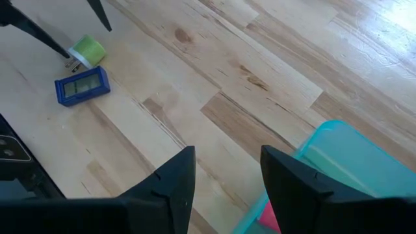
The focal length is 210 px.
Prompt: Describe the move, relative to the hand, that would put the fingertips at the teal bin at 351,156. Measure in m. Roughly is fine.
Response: right by 0.15 m, then down by 0.08 m, then forward by 0.12 m

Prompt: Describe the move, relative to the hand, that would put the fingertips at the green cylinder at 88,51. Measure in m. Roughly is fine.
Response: left by 0.18 m, then up by 0.04 m, then forward by 0.20 m

